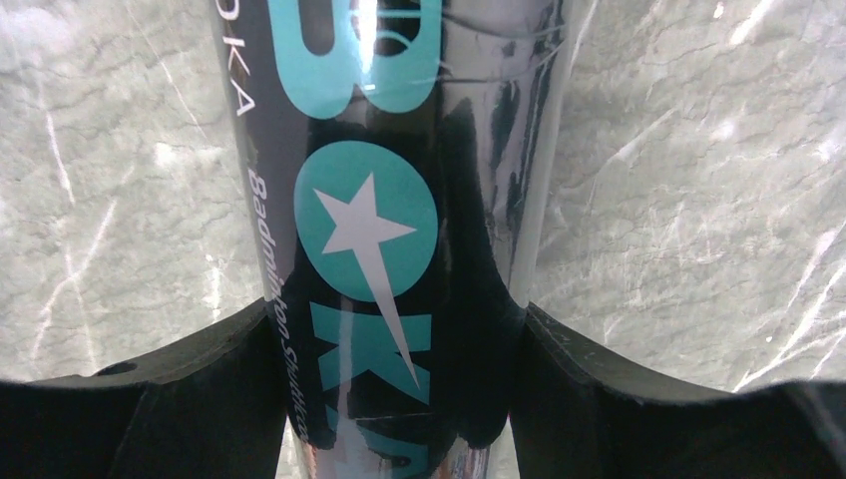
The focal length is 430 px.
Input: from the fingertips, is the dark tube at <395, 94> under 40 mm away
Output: No
